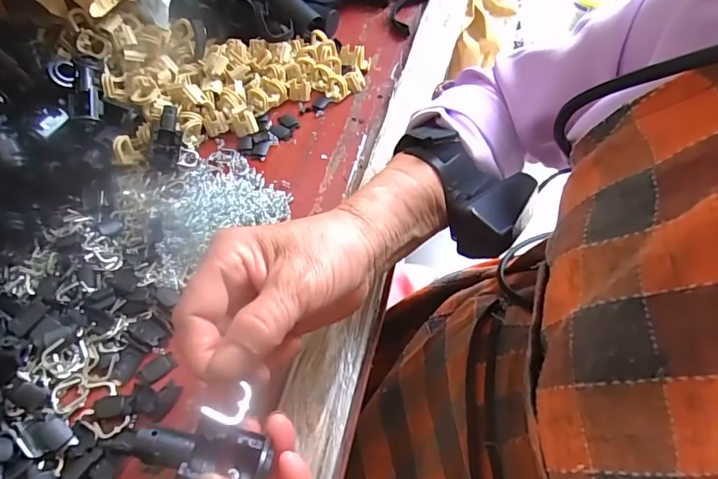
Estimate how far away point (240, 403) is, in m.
0.182
